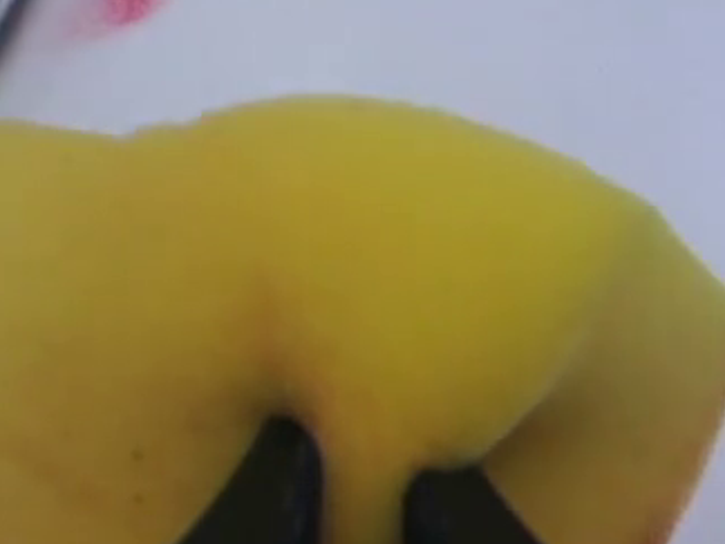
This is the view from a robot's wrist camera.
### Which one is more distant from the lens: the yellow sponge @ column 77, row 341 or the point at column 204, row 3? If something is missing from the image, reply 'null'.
I think the point at column 204, row 3.

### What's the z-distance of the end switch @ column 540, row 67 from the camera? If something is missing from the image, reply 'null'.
null

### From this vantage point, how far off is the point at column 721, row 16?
23.2 centimeters.

